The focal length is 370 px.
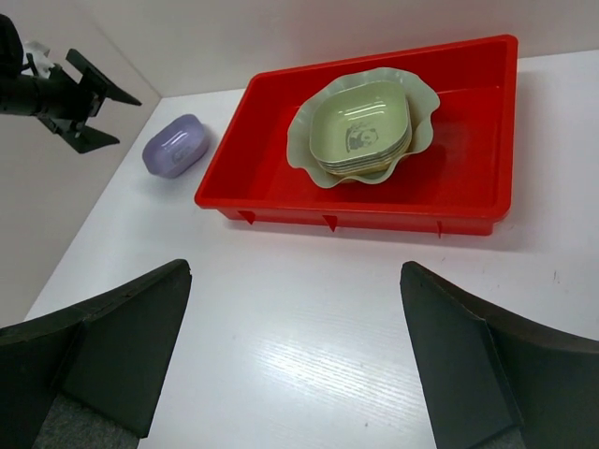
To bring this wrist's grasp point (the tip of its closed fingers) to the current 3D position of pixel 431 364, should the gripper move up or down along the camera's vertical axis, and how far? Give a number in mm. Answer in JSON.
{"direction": "down", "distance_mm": 25}

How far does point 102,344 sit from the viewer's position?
87 mm

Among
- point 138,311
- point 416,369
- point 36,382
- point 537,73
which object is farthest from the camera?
point 537,73

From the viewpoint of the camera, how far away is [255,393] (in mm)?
454

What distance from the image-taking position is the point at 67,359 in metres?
0.074

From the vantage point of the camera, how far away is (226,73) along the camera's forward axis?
79.3 centimetres

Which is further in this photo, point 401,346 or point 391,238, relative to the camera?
point 391,238

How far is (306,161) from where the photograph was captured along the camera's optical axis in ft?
1.775

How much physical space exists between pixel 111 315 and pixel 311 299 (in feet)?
1.348

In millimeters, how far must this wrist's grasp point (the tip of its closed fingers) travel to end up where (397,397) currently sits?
314

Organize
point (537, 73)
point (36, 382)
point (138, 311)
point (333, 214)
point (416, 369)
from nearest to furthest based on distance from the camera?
point (36, 382) → point (138, 311) → point (416, 369) → point (333, 214) → point (537, 73)

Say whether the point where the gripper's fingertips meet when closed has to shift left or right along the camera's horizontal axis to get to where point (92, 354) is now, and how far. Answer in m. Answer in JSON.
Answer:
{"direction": "left", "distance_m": 0.043}

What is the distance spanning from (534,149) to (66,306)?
0.815 meters

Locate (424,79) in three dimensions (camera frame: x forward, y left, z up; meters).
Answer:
(0.575, -0.184, 0.225)

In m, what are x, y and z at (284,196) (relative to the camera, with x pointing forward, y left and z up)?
(0.603, 0.039, 0.041)

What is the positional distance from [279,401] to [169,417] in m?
0.161

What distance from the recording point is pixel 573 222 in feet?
1.358

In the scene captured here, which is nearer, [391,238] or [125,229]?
[391,238]

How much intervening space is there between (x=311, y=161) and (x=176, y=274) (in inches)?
16.76

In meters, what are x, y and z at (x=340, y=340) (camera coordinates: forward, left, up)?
(0.448, -0.040, -0.145)

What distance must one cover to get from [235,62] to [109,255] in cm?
46.2

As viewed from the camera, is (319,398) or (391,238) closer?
(319,398)

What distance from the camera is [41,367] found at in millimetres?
67

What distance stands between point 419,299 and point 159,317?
0.284 ft

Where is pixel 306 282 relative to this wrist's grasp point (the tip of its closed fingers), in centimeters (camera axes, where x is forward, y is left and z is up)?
(35.8, -0.4, -6.5)

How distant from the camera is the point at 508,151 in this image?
15.96 inches

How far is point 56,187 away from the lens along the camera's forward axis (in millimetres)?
746
